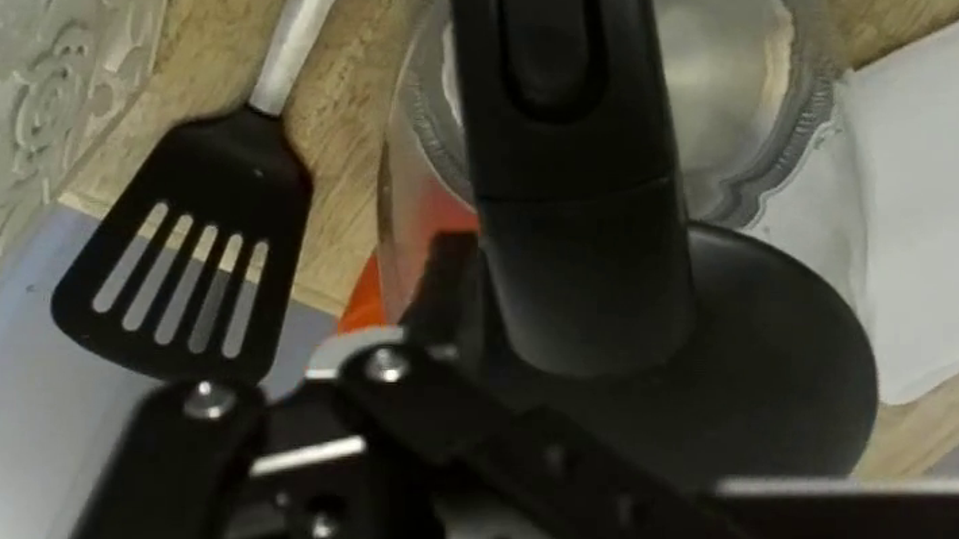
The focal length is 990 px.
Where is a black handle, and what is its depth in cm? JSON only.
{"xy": [562, 89], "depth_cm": 17.4}
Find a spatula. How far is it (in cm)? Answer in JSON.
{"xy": [178, 319], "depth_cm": 40.3}
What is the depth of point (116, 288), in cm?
39.7
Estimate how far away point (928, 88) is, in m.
0.373
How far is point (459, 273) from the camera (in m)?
0.139
